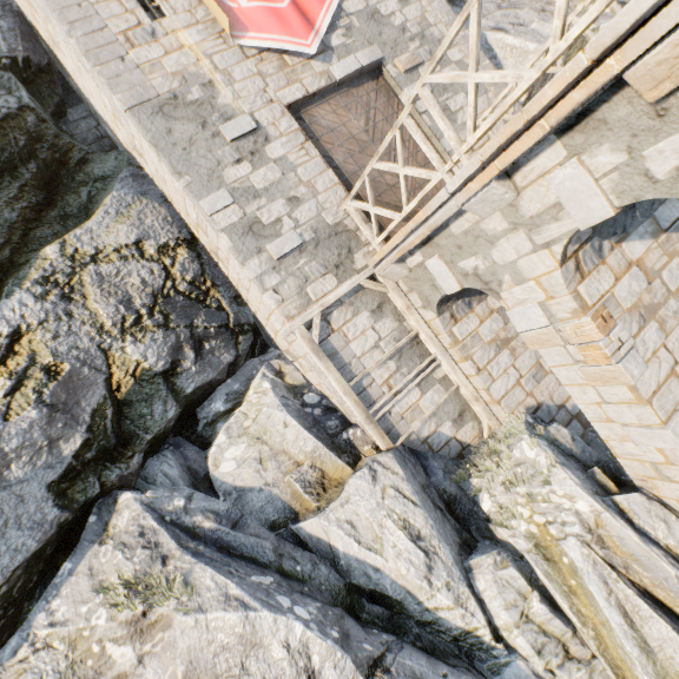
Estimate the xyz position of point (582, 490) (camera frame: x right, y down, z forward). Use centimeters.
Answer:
(385, 240, 609)

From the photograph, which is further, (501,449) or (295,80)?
(295,80)

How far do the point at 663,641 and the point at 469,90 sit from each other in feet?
24.6

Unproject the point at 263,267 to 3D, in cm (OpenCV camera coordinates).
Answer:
(-156, -148, 767)

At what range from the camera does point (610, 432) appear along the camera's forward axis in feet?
20.1

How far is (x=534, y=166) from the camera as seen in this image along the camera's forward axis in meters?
4.50

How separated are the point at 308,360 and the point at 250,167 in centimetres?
425

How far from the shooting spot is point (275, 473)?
7.40 metres

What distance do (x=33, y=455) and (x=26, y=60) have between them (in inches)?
369

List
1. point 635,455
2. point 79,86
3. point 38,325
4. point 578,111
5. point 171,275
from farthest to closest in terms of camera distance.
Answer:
point 79,86
point 171,275
point 38,325
point 635,455
point 578,111

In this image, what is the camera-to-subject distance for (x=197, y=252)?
8955 millimetres

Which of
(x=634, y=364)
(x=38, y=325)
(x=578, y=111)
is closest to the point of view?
(x=578, y=111)

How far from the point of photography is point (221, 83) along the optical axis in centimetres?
805

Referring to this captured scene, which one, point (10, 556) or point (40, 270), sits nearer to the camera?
point (10, 556)

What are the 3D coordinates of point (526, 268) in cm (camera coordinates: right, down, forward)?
(266, -102, 545)

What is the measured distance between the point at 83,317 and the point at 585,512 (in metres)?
9.53

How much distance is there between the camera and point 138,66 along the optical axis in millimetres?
7557

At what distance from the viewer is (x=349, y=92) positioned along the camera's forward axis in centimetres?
921

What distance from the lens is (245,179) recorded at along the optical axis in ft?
25.8

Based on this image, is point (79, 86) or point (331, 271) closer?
point (331, 271)

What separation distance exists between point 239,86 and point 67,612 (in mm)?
10101

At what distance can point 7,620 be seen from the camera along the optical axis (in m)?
6.06

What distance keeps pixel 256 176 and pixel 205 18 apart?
149 inches
